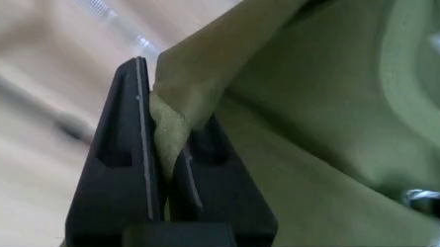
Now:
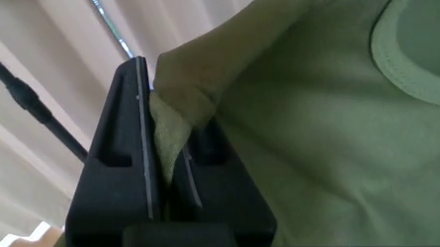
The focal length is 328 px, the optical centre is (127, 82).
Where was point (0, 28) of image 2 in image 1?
[29, 68]
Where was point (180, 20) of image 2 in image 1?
[199, 6]
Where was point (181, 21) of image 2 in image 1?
[200, 7]
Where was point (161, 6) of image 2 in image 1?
out of view
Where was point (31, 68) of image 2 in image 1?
[68, 97]
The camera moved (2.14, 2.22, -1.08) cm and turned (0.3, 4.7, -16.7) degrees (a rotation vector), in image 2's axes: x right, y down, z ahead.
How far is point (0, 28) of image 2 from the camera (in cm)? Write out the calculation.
In image 1: (29, 68)
Lens distortion: small
With the camera's turn undone = (29, 68) rotated by (-0.3, -4.7, 16.7) degrees = (8, 37)
Shift in y = 37 - 28 = 9 px, too small to triangulate
Depth ≈ 68.7 cm
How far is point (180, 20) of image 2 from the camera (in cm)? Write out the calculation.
In image 1: (199, 6)
Lens distortion: small
With the camera's turn undone = (199, 6) rotated by (-0.3, -4.7, 16.7) degrees = (190, 29)
Shift in x = 190 - 180 = 10 px
Pixels from centre = 190 - 127 = 63 px
Depth = (focal length * move right - pixels from centre * move ahead) / shift = (328 * 2.14 - 63 * (-1.08)) / 10 = (701.92 - (-68.04)) / 10 = 769.96 / 10 = 77.0 cm
